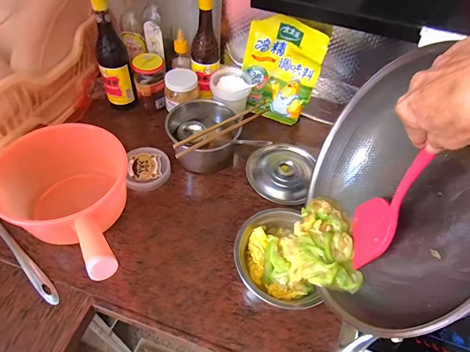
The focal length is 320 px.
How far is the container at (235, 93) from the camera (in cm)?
76.6
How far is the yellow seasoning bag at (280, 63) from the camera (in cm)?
73.5
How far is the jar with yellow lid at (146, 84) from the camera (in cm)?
75.3
